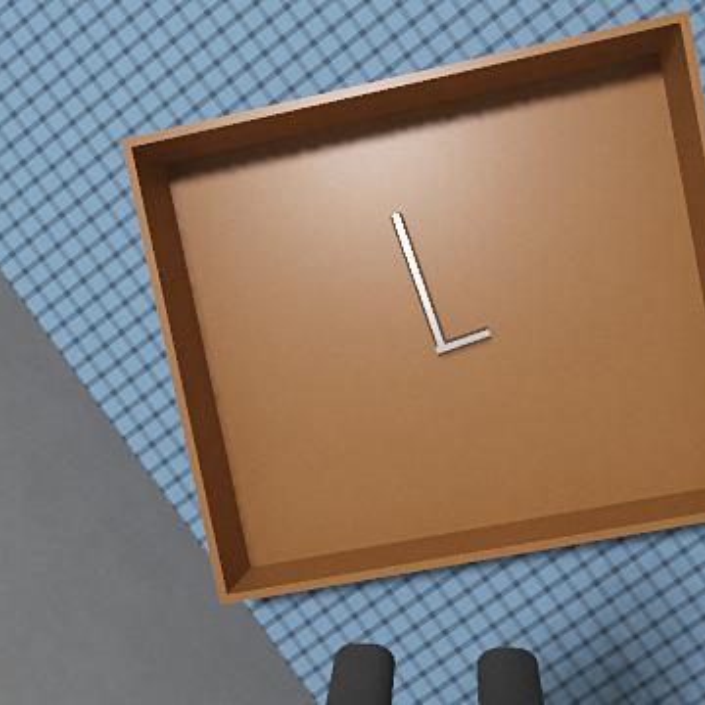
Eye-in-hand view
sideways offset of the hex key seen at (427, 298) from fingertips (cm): left: 0.9
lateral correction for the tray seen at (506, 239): right
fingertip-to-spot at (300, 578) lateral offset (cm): left: 7.6
